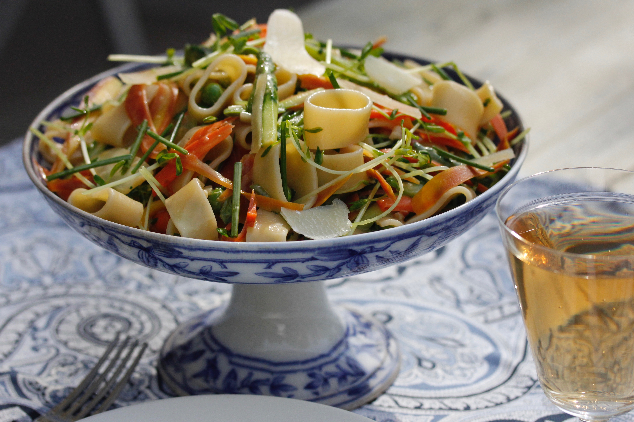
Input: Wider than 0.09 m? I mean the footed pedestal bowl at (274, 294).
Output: yes
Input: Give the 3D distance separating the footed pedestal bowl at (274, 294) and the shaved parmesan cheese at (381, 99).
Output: That's roughly 0.111 m.
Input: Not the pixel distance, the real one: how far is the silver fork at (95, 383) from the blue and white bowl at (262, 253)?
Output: They're about 0.125 m apart.
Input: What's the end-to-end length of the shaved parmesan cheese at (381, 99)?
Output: That's around 0.044 m.
